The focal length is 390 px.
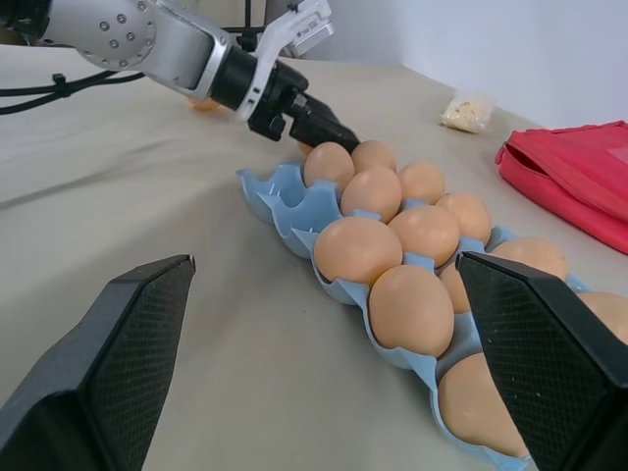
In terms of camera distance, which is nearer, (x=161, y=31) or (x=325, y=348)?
(x=325, y=348)

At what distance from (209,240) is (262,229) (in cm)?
4.0

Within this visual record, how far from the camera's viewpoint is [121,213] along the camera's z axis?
0.268 meters

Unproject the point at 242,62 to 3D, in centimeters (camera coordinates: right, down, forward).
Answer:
(-5.3, -13.4, 30.4)

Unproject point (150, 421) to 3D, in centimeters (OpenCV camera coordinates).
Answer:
(-3.1, 3.6, 7.4)

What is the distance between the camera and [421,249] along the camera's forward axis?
0.750 ft

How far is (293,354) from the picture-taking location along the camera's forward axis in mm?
197

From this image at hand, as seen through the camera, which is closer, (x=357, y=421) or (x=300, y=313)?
(x=357, y=421)

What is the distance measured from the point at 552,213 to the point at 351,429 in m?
0.346

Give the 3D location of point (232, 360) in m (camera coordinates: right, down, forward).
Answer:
(-0.038, 0.062, 0.187)

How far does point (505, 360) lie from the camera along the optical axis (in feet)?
0.265

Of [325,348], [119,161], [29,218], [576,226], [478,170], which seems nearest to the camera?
[325,348]

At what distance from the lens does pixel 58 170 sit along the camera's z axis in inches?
11.81

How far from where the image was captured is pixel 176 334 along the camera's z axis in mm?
90

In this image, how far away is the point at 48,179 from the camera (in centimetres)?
28.9

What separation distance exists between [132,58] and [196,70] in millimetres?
47

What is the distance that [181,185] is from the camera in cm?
31.0

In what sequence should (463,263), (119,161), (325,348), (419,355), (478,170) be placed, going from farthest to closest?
(478,170), (119,161), (325,348), (419,355), (463,263)

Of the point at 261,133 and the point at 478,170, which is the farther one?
the point at 478,170

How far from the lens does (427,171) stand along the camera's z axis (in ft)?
0.978

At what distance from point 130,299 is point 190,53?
267 millimetres

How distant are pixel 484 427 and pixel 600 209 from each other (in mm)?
311

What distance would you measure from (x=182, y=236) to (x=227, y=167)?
112 mm
